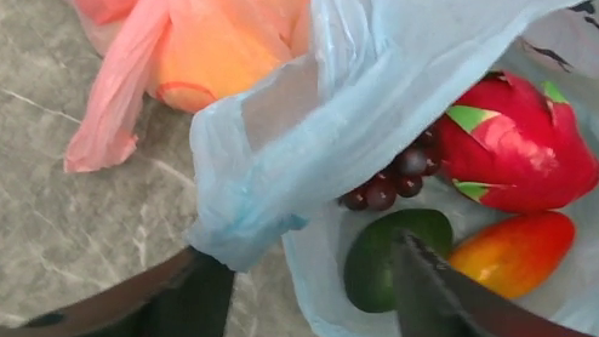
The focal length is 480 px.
In image pixel coordinates, with x growing rightward, does the red dragon fruit at [515, 148] have a larger x value than the dark green fruit at [378, 263]? Return JSON.
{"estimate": "yes"}
Gust hitting the orange fruit at [515, 251] on its outward-facing side: would it move right or left in the photo? Return JSON.
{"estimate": "left"}
Trimming the picture from its left side, which would disappear sooner: the dark green fruit at [378, 263] or the red dragon fruit at [515, 148]? Return JSON.
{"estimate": "the dark green fruit"}
